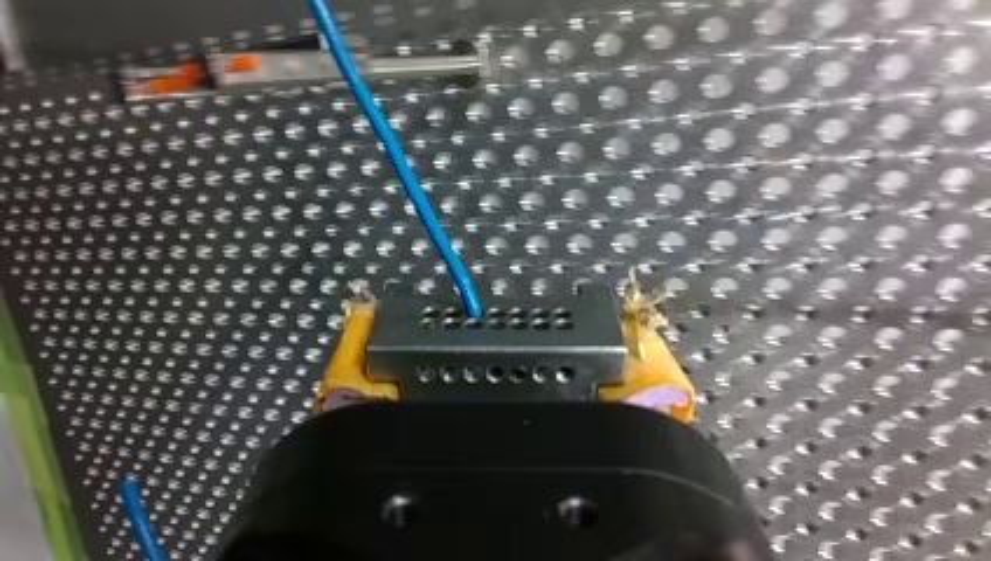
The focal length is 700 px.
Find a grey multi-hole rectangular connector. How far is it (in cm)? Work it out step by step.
Position in the image: (541, 351)
Edges: (367, 349), (622, 342)
Size in pixels = sqrt((622 - 367)**2 + (349 - 342)**2) = 255 px
True size ~ 4.3 cm
Depth = focal length * true size / size in pixels = 700 * 4.3 / 255 = 11.8 cm
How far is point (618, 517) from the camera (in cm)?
7.3
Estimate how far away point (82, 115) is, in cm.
40.2
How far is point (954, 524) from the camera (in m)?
0.28
